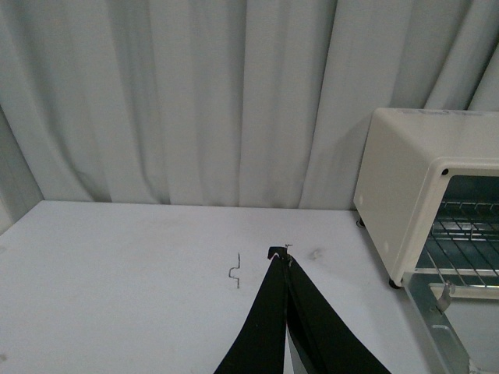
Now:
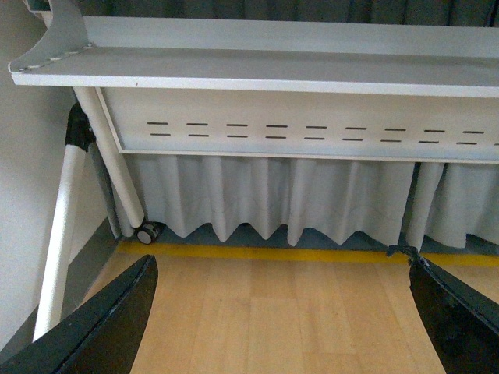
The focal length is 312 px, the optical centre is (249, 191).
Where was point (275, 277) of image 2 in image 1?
hidden
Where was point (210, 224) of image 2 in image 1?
hidden
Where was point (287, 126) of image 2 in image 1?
hidden
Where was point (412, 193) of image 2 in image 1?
hidden
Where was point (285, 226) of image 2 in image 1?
hidden
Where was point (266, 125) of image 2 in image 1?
hidden
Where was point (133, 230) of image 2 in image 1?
hidden
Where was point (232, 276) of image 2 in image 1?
hidden
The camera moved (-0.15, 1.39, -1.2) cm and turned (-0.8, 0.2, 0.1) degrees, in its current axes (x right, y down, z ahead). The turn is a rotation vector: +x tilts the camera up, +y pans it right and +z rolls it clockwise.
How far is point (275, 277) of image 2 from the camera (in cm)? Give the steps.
Match in image 1: hidden, so can't triangulate
Depth by eye ≈ 82.0 cm
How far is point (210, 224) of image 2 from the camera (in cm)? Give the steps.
Match in image 1: hidden, so can't triangulate
Depth by eye ≈ 97.1 cm
